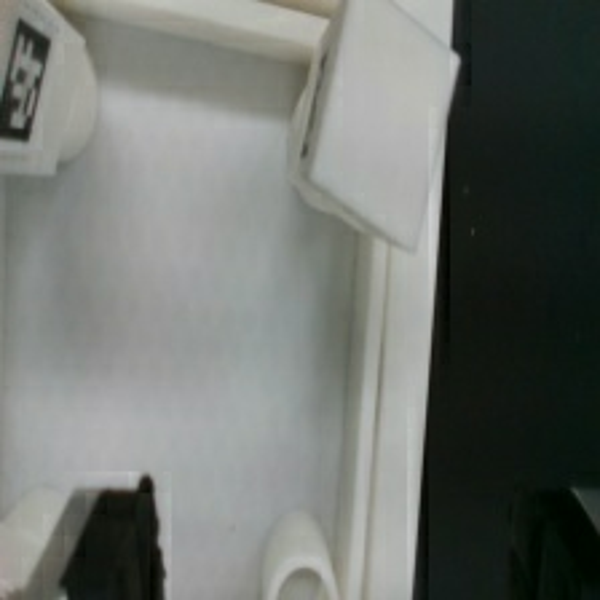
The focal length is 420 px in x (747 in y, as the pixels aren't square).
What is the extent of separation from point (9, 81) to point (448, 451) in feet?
0.67

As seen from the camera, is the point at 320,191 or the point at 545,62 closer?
the point at 320,191

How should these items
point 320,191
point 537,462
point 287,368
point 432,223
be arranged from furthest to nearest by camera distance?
1. point 537,462
2. point 287,368
3. point 432,223
4. point 320,191

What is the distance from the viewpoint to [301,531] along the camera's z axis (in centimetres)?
19.5

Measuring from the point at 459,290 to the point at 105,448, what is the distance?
0.17m

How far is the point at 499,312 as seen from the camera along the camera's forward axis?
0.22m

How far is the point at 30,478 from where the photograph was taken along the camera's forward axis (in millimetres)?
188

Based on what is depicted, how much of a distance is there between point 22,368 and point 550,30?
263 millimetres

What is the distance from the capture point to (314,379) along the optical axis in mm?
205

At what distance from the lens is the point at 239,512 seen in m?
0.20

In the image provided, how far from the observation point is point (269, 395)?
0.662ft

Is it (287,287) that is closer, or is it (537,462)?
(287,287)

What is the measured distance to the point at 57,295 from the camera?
184 millimetres

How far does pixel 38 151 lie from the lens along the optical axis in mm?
142

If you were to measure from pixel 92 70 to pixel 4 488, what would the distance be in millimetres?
111

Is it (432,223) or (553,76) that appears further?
(553,76)

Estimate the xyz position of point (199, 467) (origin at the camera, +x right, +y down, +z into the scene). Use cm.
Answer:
(-4.9, 4.6, 20.0)

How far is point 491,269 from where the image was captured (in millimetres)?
217

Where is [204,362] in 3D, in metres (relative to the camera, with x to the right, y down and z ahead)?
(-0.046, 0.018, 0.196)

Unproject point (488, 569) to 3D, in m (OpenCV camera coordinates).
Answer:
(0.099, 0.083, 0.229)

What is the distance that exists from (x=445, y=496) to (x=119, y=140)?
186 mm

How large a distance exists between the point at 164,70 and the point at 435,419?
0.526 ft

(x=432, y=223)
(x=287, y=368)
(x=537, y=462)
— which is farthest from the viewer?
(x=537, y=462)
